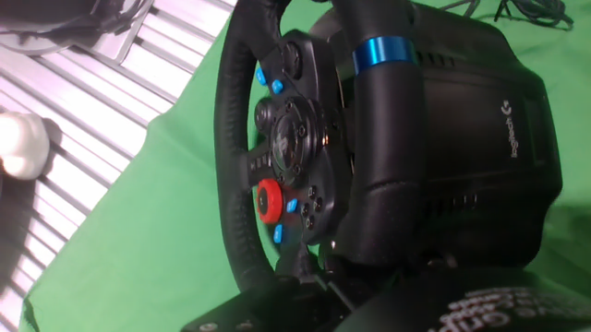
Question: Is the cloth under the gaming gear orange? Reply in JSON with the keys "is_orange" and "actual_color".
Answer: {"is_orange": false, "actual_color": "green"}

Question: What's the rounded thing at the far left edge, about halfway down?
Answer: A white, rounded object, partly cut off

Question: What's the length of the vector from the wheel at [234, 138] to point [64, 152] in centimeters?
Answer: 35.9 cm

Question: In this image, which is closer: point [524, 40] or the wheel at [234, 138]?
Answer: The wheel at [234, 138]

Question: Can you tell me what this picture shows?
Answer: A black Logitech racing wheel controller with blue buttons and a red dial sits on a green cloth, beside a slatted metallic surface, with dark gripper parts at the bottom edge.

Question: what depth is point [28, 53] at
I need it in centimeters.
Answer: 60.0 cm

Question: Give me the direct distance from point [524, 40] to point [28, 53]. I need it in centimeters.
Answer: 64.4 cm

